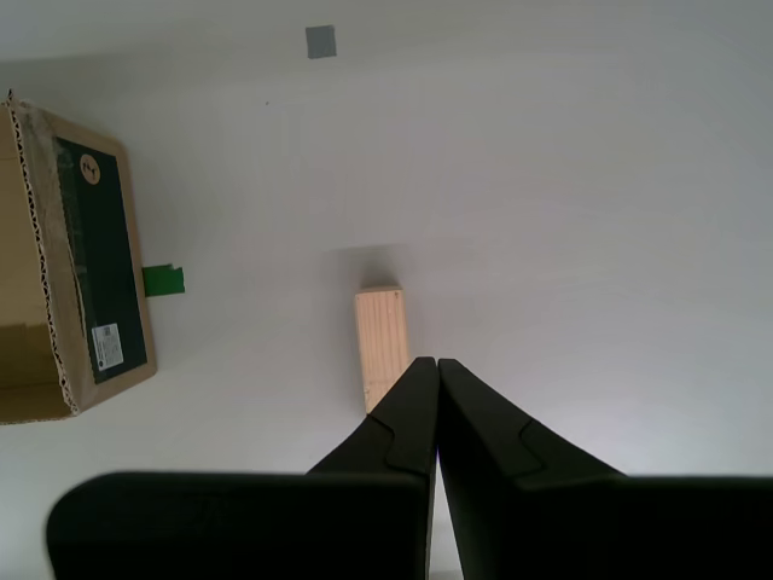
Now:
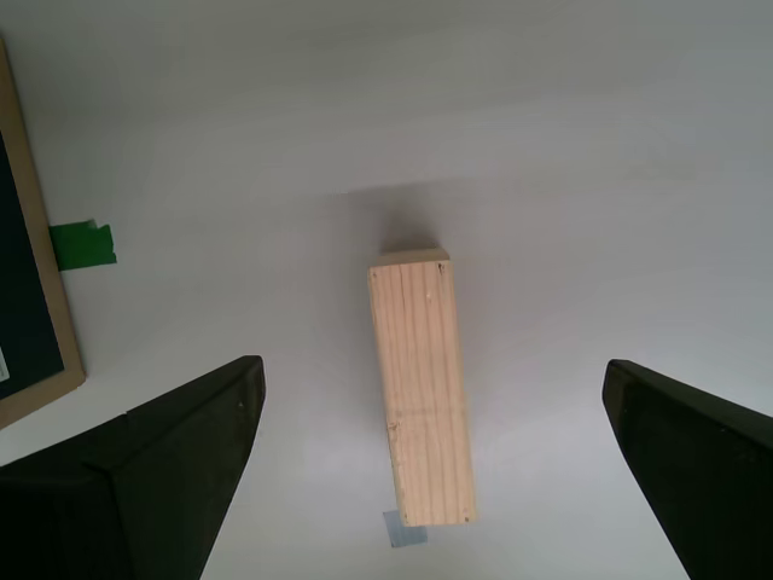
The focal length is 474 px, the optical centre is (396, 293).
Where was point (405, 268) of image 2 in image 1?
[376, 295]
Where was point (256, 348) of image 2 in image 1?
[276, 351]
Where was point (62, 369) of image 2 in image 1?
[146, 362]
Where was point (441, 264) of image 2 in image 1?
[397, 292]
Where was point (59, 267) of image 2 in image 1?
[146, 294]
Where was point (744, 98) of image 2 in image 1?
[581, 199]
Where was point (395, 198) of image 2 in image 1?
[371, 254]
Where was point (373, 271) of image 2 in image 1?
[357, 296]
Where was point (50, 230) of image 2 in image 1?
[142, 269]
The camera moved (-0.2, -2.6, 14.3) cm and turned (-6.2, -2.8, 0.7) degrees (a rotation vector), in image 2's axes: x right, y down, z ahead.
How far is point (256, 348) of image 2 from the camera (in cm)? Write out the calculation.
Same point in image 1: (276, 351)
Lens distortion: small
With the camera's turn undone = (276, 351) rotated by (6.2, 2.8, -0.7) degrees = (302, 300)
Shift in y = 300 - 348 = -48 px
Pixels from centre = 300 - 293 = 7 px
Depth = (focal length * move down - pixels from centre * move ahead) / shift = (474 * (-2.6) - 7 * 14.3) / (-48) = (-1232.4 - 100.1) / (-48) = -1332.5 / (-48) = 27.8 cm
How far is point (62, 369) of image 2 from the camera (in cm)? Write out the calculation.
Same point in image 1: (146, 362)
Lens distortion: small
With the camera's turn undone = (146, 362) rotated by (6.2, 2.8, -0.7) degrees = (178, 312)
Shift in x = 178 - 62 = 116 px
Pixels from centre = 178 - 396 = -218 px
Depth = (focal length * move right - pixels from centre * move ahead) / shift = (474 * (-0.2) - (-218) * 14.3) / 116 = (-94.8 - (-3117.4)) / 116 = 3022.6 / 116 = 26.1 cm
